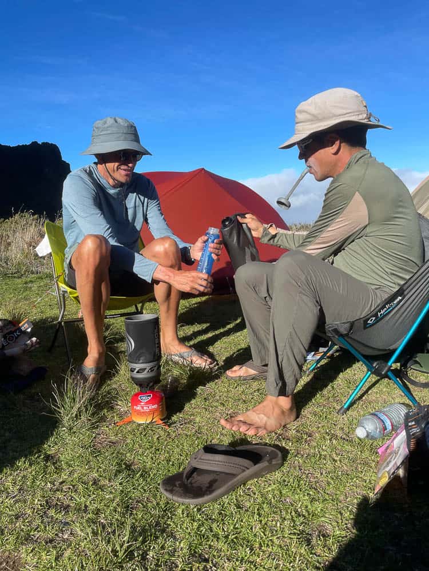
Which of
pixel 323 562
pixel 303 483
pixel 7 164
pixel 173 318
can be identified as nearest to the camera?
pixel 323 562

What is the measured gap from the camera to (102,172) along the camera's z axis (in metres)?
3.14

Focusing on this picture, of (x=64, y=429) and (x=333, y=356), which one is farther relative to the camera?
(x=333, y=356)

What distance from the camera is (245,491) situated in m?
1.77

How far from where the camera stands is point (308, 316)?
2115 millimetres

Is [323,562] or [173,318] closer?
[323,562]

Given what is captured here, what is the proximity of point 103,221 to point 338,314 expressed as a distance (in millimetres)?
1530

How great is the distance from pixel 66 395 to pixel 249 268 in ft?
3.85

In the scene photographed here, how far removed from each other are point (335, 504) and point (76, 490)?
3.17 ft

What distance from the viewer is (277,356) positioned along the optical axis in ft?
7.08

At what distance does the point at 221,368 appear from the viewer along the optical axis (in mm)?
3113

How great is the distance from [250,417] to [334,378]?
85 cm

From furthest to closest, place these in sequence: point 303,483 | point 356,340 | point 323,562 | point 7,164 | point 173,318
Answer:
point 7,164 > point 173,318 > point 356,340 > point 303,483 > point 323,562

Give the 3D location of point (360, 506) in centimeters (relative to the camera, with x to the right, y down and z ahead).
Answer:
(52, 79, 167)

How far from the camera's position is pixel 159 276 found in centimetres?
272

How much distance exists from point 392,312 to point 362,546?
3.37 feet

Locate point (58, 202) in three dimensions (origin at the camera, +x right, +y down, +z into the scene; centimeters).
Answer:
(-1614, -856, 4869)

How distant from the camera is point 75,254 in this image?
2775 mm

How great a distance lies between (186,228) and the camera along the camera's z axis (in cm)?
486

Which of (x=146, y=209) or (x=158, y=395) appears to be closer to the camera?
(x=158, y=395)

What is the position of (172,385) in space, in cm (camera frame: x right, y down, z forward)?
(-23, 56, 263)

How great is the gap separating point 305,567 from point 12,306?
10.7ft

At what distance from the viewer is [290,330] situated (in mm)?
2121
